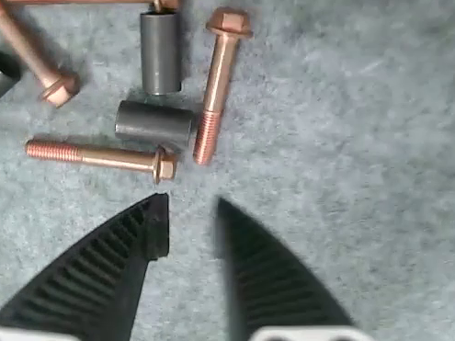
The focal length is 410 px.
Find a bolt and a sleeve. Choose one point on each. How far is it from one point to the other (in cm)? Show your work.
Bolt: pixel (101, 156), depth ~ 20.4 cm
Sleeve: pixel (153, 123), depth ~ 18.8 cm
Difference in the image plane ~ 3.2 cm
Depth difference = 20.4 - 18.8 = 1.6 cm
Straight-line distance = sqrt(difference in the image plane**2 + depth difference**2) = sqrt(3.2**2 + 1.6**2) = 3.6 cm
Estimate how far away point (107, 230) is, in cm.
11.2
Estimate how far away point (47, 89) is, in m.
0.182
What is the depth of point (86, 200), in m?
0.221
